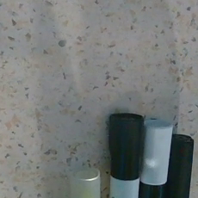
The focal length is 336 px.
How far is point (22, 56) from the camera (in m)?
0.147
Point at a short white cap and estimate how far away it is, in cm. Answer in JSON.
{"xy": [85, 183], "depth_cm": 16.1}
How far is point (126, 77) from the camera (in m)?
0.166
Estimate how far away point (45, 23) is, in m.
0.146
